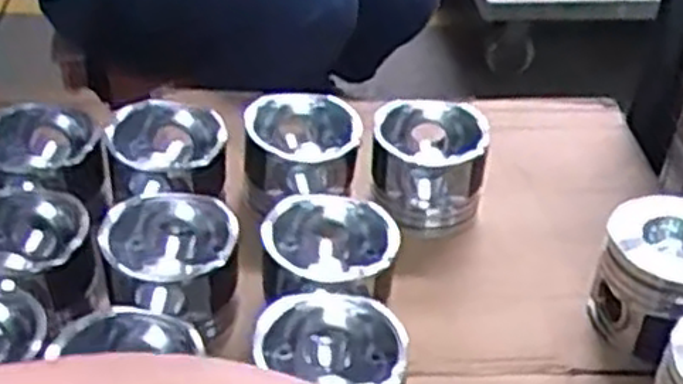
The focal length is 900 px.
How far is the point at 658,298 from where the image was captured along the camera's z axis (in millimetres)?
764

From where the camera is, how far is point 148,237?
790mm

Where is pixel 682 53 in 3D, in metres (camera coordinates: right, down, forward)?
(0.372, -0.152, 1.001)

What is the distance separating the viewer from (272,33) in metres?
1.141

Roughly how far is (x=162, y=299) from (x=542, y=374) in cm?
32.8

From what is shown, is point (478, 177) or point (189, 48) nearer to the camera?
point (478, 177)

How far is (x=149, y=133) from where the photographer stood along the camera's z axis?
912 mm

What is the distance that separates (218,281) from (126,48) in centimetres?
61.4

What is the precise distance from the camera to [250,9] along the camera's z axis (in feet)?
3.668

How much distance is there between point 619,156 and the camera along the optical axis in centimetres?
105.4

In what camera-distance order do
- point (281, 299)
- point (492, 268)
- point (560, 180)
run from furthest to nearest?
1. point (560, 180)
2. point (492, 268)
3. point (281, 299)

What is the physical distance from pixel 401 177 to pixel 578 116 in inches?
12.74

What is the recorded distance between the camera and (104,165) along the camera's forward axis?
0.858 metres

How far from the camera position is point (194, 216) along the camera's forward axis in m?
0.789

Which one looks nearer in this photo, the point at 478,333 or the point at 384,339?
the point at 384,339

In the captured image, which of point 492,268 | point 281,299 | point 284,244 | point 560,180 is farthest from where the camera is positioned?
point 560,180

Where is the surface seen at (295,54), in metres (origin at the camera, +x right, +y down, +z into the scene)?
(-0.062, -0.183, 1.203)

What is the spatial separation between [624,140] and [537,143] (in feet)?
0.341

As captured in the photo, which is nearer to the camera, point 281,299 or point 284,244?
point 281,299

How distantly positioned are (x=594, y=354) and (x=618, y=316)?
0.055 meters

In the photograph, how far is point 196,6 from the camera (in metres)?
1.102

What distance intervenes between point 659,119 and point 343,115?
1.229ft

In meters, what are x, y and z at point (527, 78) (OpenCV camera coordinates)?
(0.347, -0.211, 1.698)
